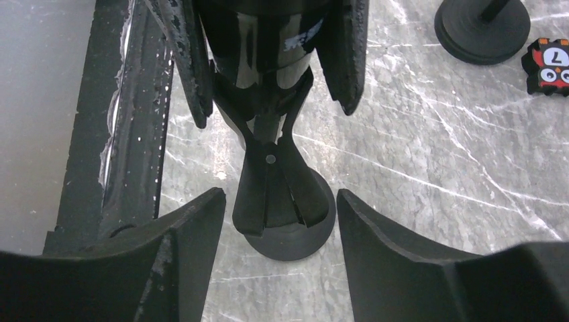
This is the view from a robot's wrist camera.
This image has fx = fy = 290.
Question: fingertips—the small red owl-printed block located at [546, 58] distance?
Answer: 40.3 centimetres away.

